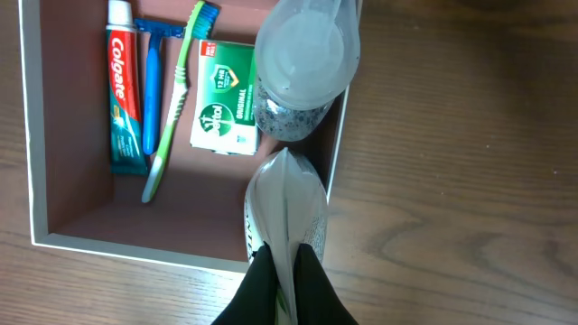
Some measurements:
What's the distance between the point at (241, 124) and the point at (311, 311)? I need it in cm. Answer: Around 19.1 cm.
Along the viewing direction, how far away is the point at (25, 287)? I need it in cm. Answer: Around 30.7 cm.
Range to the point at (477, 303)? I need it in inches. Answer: Around 11.8 in.
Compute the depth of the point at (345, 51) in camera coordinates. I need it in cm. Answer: Around 9.5 cm.
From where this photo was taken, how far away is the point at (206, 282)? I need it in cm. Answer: Around 30.1 cm.
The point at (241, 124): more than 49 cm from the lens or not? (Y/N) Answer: N.
